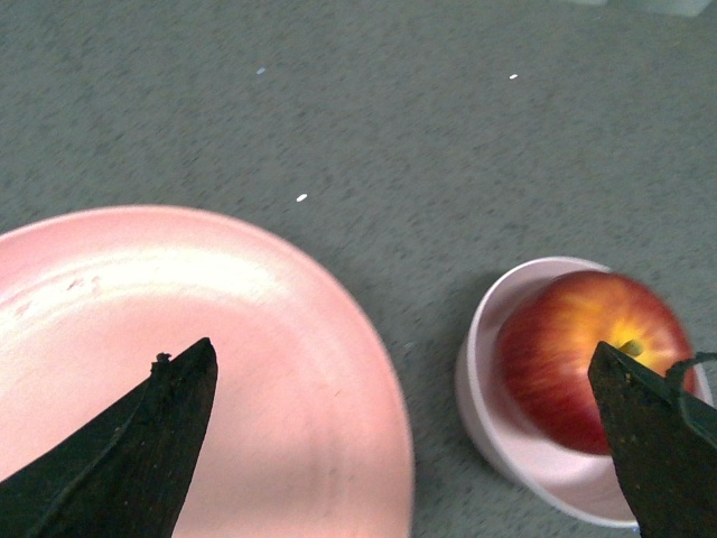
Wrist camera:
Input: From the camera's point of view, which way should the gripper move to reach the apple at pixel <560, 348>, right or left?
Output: right
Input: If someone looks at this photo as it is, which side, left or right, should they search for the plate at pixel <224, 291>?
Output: left
